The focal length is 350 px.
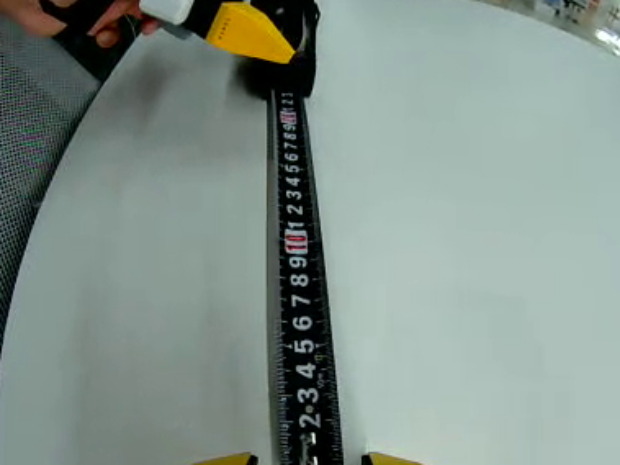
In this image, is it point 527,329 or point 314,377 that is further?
point 527,329

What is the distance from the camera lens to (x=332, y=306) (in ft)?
0.500

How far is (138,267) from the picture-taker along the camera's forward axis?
166mm

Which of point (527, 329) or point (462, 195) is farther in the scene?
point (462, 195)

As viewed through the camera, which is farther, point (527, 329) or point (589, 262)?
point (589, 262)

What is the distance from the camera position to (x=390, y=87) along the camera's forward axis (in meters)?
0.245

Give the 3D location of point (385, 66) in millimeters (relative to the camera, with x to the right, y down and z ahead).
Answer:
(62, -141, 262)

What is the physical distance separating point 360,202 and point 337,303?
5.9 cm

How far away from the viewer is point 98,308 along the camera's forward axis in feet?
0.503

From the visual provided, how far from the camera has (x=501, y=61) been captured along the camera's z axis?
0.942 feet

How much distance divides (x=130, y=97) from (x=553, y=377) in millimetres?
358

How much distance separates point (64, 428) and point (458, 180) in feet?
0.841

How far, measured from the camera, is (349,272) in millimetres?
162

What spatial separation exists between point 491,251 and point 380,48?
214mm

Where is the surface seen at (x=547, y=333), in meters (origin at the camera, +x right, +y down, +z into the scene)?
(0.122, 0.047, 0.142)

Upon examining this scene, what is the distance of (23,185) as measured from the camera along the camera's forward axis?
0.716ft

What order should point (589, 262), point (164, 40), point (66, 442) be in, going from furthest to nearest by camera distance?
point (164, 40)
point (589, 262)
point (66, 442)

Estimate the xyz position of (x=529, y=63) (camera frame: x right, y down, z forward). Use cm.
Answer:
(23.8, -19.9, 29.5)

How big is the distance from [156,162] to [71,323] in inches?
4.42

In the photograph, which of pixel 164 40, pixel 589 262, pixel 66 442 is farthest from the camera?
pixel 164 40

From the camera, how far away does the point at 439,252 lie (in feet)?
0.547

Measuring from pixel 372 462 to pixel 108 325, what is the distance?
0.138 m

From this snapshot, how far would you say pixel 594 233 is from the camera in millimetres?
175
